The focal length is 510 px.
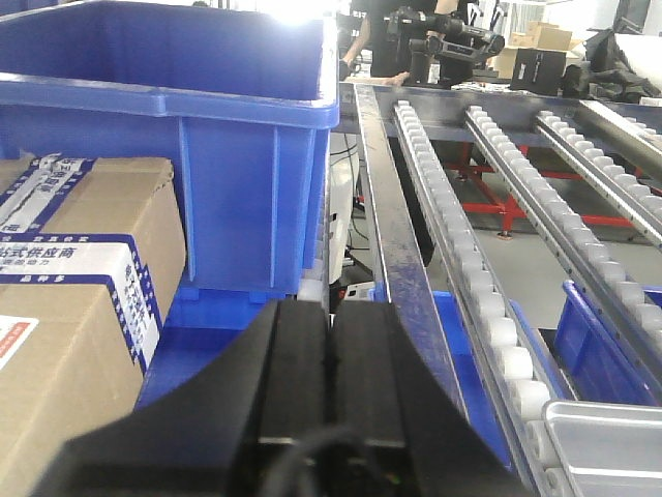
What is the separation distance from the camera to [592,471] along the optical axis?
0.297 meters

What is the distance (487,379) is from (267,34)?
540mm

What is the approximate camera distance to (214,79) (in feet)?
2.462

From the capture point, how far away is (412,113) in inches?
36.45

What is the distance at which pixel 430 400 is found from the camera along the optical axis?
8.2 cm

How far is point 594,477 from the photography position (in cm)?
29.5

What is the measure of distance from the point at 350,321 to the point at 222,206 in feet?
0.959

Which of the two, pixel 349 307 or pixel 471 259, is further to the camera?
pixel 471 259

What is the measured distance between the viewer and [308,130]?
13.73 inches

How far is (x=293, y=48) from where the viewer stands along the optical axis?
2.379 feet

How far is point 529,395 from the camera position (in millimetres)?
346

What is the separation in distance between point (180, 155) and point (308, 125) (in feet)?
0.305

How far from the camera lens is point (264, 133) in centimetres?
34.8

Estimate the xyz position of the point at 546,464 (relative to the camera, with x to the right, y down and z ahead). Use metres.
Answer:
(0.138, 0.145, 0.313)

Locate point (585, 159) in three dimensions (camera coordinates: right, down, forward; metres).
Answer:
(0.429, -0.106, 0.826)

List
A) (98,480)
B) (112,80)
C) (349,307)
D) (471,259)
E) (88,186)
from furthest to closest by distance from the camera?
(112,80) > (471,259) > (88,186) > (349,307) > (98,480)

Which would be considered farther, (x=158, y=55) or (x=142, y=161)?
(x=158, y=55)

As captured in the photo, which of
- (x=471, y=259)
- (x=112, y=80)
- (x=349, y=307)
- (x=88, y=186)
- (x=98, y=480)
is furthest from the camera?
(x=112, y=80)

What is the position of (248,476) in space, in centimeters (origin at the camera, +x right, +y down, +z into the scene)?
(-0.9, 3.3, 6.8)

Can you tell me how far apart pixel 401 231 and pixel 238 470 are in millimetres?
432

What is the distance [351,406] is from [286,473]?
0.045 ft

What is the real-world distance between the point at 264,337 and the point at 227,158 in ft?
0.898

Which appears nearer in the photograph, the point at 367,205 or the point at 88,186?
the point at 88,186
